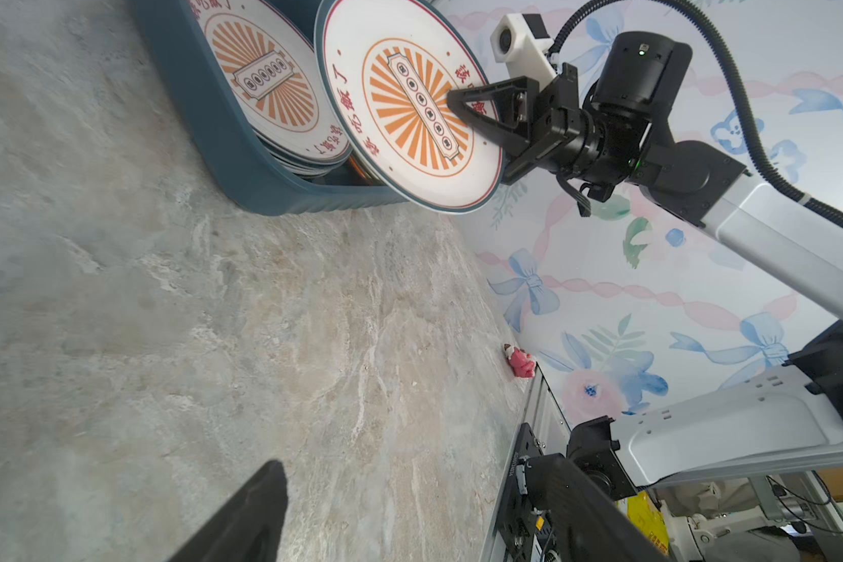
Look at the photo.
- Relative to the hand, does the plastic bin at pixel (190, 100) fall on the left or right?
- Left, no doubt.
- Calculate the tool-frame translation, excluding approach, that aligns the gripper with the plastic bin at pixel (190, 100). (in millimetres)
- Shift 168 millimetres left and 85 millimetres up.
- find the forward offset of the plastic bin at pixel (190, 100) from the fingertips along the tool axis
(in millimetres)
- 214 millimetres ahead.
